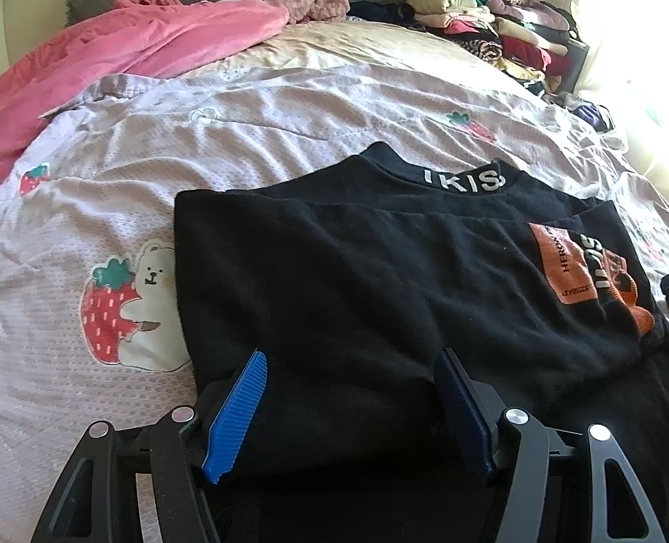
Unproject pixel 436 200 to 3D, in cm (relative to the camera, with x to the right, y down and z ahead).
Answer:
(7.3, -5.2, 21.0)

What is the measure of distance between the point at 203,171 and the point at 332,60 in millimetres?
503

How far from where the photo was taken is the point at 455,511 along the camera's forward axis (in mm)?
93

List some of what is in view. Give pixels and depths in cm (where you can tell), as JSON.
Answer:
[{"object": "pale bedsheet", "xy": [97, 200], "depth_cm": 20.0}, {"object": "black sweater", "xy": [374, 270], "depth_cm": 14.5}, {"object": "pink blanket", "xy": [97, 70]}]

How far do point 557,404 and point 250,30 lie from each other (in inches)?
36.47

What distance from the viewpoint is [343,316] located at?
0.432 feet

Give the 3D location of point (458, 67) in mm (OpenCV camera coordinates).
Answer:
(337, -570, 668)

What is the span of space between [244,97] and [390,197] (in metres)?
0.216

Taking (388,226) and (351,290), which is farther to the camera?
(388,226)

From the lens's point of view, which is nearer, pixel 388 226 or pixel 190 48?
pixel 388 226

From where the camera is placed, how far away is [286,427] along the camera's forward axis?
10.1 cm

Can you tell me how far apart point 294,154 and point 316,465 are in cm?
22.3

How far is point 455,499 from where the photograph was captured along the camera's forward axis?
0.318 feet

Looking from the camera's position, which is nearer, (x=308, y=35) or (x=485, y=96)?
(x=485, y=96)

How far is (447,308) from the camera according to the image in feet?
0.455

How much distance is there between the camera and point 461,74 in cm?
61.4

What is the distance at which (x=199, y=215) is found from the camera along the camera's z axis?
0.157 meters

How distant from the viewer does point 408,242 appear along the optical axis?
169 millimetres
